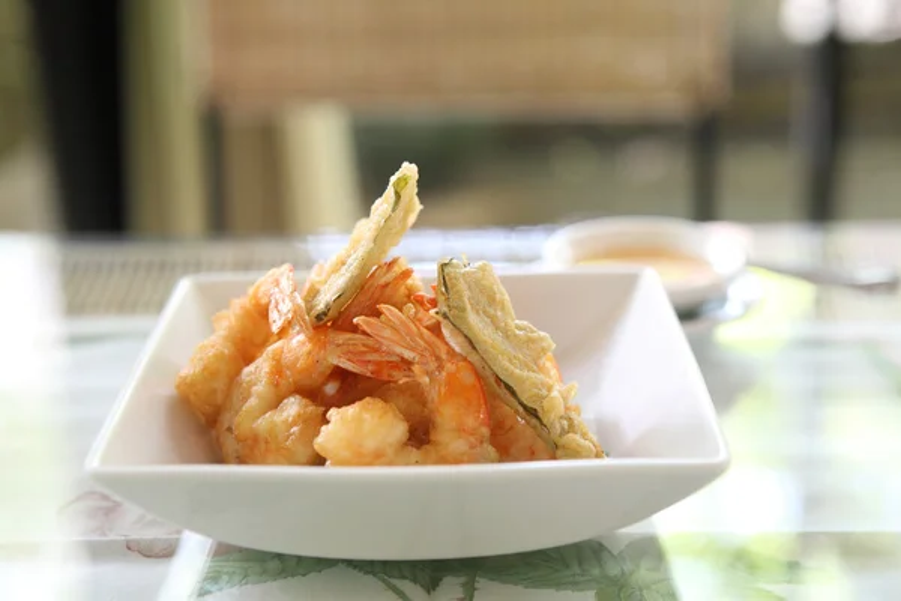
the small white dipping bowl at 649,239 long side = 7.9 centimeters
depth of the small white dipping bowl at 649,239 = 70.4 centimeters
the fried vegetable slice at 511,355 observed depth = 45.1 centimeters
